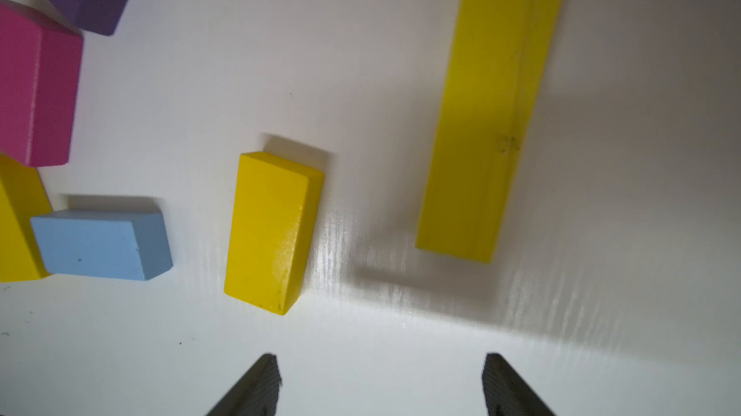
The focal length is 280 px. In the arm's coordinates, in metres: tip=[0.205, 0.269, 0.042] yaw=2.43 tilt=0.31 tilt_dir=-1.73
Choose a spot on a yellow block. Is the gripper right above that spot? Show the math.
Yellow block: at (510, 5)
Going straight down, the gripper lands at: (387, 316)
Gap right in the image ≈ 0.037 m
Gap up in the image ≈ 0.111 m
Image right, in the arm's axes = (cos(yaw), sin(yaw)) = (cos(2.43), sin(2.43)) = (-0.757, 0.653)
Image up, in the arm's axes = (-sin(yaw), cos(yaw)) = (-0.653, -0.757)
Move = gap right × image right + gap up × image up = 0.037 × (-0.757, 0.653) + 0.111 × (-0.653, -0.757) = (-0.100, -0.060) m
New position = tip + move = (0.205, 0.269) + (-0.100, -0.060) = (0.105, 0.209) m
Distance to move = √((-0.100)² + (-0.060)²) = 0.117 m
Lined up (within 0.02 m)? 0.117 ≥ 0.02, so no
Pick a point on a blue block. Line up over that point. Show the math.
Blue block: at (88, 242)
Going straight down, the gripper lands at: (387, 316)
Gap right in the image ≈ -0.139 m
Gap up in the image ≈ 0.031 m
Image right, in the arm's axes = (cos(yaw), sin(yaw)) = (cos(2.43), sin(2.43)) = (-0.757, 0.653)
Image up, in the arm's axes = (-sin(yaw), cos(yaw)) = (-0.653, -0.757)
Move = gap right × image right + gap up × image up = -0.139 × (-0.757, 0.653) + 0.031 × (-0.653, -0.757) = (0.085, -0.114) m
New position = tip + move = (0.205, 0.269) + (0.085, -0.114) = (0.290, 0.155) m
Distance to move = √(0.085² + (-0.114)²) = 0.142 m
Lined up to begin with (within 0.02 m)? 0.142 ≥ 0.02, so no
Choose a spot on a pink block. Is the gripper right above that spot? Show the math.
Pink block: at (47, 84)
Going straight down, the gripper lands at: (387, 316)
Gap right in the image ≈ -0.147 m
Gap up in the image ≈ 0.095 m
Image right, in the arm's axes = (cos(yaw), sin(yaw)) = (cos(2.43), sin(2.43)) = (-0.757, 0.653)
Image up, in the arm's axes = (-sin(yaw), cos(yaw)) = (-0.653, -0.757)
Move = gap right × image right + gap up × image up = -0.147 × (-0.757, 0.653) + 0.095 × (-0.653, -0.757) = (0.049, -0.168) m
New position = tip + move = (0.205, 0.269) + (0.049, -0.168) = (0.254, 0.101) m
Distance to move = √(0.049² + (-0.168)²) = 0.175 m
Lined up (within 0.02 m)? 0.175 ≥ 0.02, so no
